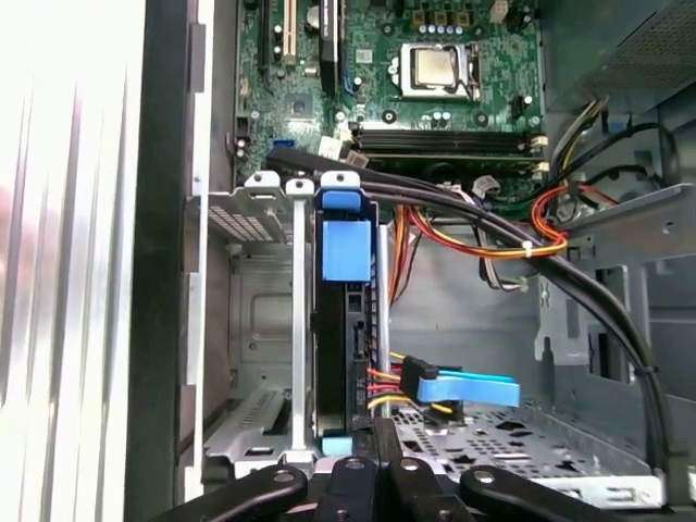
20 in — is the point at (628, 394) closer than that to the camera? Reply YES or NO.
YES
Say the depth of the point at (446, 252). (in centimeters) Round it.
35
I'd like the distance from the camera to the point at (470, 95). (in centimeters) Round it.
34
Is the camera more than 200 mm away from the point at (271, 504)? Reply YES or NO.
NO
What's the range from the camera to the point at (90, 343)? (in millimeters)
331
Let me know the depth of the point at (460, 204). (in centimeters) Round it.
27
